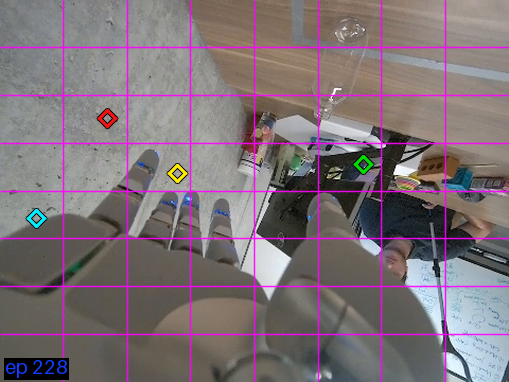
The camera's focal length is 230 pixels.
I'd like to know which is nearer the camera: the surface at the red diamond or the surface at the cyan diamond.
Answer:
The surface at the cyan diamond
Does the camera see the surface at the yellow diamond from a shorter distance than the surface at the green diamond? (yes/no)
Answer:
Yes
